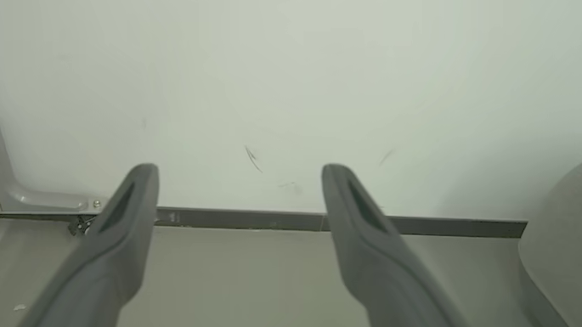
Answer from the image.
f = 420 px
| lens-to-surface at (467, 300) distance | 835mm |
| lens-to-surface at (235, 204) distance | 896mm |
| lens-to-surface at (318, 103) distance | 788mm |
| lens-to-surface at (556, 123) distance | 856mm |
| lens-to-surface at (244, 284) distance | 786mm |
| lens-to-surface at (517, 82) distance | 801mm |
